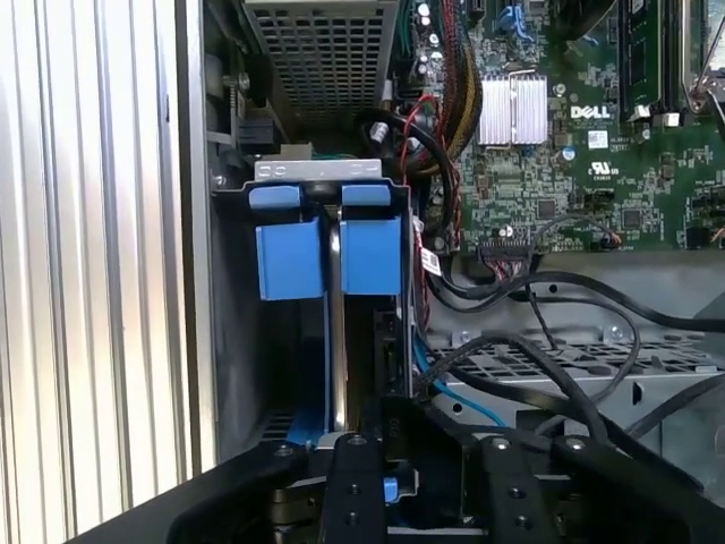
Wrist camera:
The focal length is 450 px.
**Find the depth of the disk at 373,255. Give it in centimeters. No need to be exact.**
16 centimeters from the camera.

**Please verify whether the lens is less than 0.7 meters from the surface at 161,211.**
yes

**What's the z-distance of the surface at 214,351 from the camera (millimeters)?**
Roughly 147 millimeters.

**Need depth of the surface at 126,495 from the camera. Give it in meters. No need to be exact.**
Depth: 0.30 meters.

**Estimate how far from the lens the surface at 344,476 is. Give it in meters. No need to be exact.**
About 0.09 meters.

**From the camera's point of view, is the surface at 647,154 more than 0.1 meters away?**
yes

